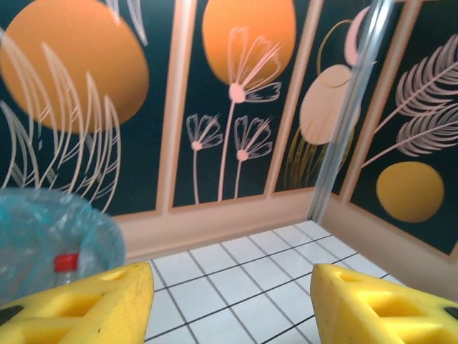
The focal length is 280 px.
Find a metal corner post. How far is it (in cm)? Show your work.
Position in the image: (342, 120)
Endpoints: (342, 107), (359, 113)
Size in the image = √((359 - 342)² + (113 - 107)²) = 18 px
True size ≈ 5.8 cm
Depth = focal length × true size / size in the image = 280 × 5.8 / 18 = 90.2 cm
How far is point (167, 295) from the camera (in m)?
0.599
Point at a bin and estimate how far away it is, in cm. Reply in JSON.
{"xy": [43, 229], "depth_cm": 33.3}
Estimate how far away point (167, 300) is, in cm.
58.7
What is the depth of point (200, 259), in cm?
72.6
